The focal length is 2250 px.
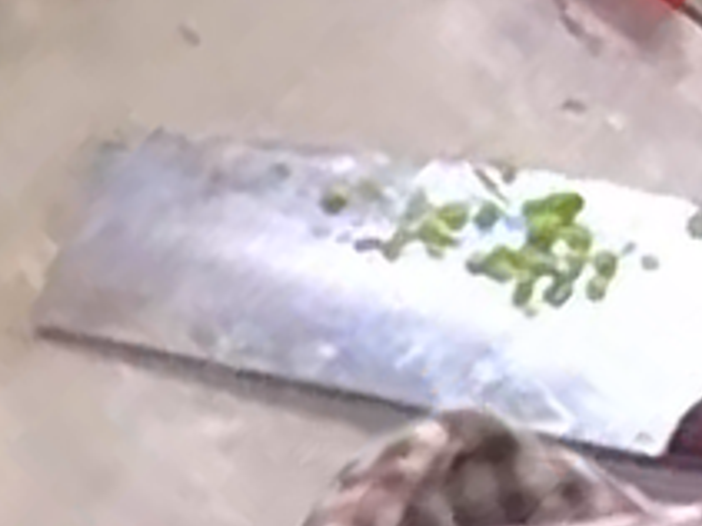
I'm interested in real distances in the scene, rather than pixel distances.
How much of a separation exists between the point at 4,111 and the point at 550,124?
0.154 meters

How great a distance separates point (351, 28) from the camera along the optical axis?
2.150ft

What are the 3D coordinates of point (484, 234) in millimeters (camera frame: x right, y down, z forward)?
(35, -8, 593)

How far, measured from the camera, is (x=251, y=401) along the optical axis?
568 mm

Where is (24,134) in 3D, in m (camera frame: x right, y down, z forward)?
(-0.091, -0.036, 0.630)

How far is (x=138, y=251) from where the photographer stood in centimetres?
59.5

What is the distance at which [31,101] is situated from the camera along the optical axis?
0.636 metres

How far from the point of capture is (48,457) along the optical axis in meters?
0.562

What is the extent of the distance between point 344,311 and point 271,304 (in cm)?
1.9

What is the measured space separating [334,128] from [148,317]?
88mm

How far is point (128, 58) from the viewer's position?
0.647 metres

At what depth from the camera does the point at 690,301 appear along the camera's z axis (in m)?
0.580

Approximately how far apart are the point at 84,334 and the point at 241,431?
50 mm

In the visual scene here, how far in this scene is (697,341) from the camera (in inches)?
22.41

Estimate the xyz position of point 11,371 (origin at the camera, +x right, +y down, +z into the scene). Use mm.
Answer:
(-86, 27, 574)

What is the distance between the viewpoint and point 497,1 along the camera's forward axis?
65.6 centimetres
